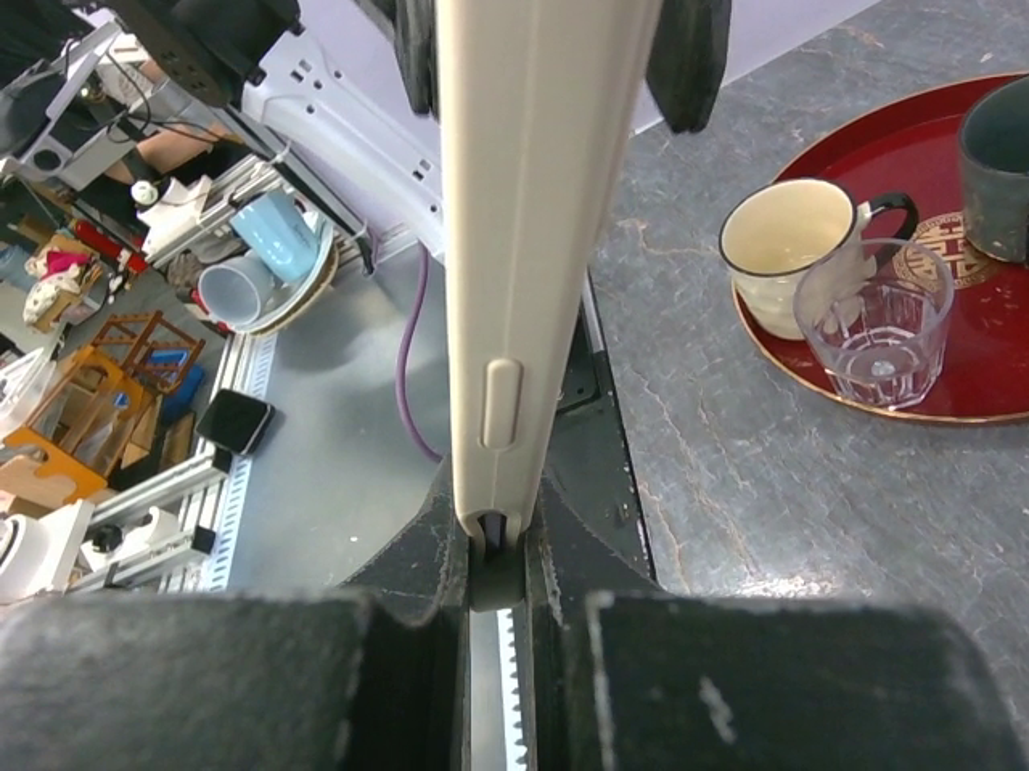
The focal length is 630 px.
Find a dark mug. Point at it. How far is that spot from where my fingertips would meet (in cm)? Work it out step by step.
Where the fingertips would meet: at (503, 474), depth ≈ 14.9 cm
Dark mug: at (994, 127), depth ≈ 39.9 cm
Ahead = object depth − fingertip depth = 39.9 − 14.9 = 25.0 cm
Right of the fingertips ≈ 31.2 cm
Down from the fingertips ≈ -18.7 cm
Distance = √(ahead² + right² + down²) = √(25.0² + 31.2² + (-18.7)²) = 44.1 cm
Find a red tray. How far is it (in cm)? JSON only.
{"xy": [897, 148], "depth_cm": 51.9}
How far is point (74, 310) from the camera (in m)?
3.820
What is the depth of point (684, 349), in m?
0.532
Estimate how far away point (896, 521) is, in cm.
38.3
